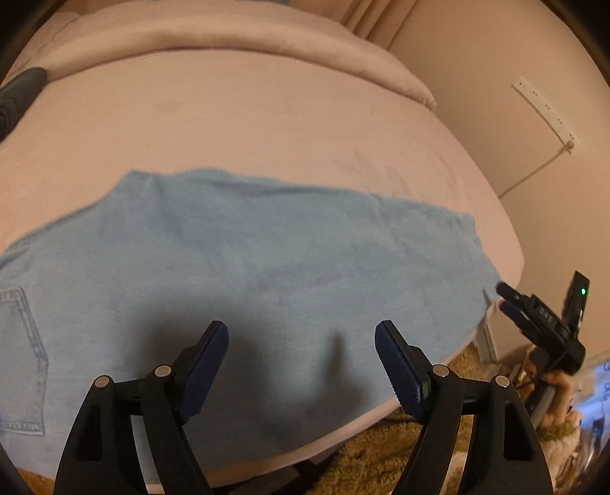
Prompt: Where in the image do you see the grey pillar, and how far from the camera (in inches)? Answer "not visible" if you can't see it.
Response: not visible

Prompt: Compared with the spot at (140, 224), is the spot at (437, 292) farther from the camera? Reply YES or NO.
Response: YES.

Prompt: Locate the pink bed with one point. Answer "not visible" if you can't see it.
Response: (267, 126)

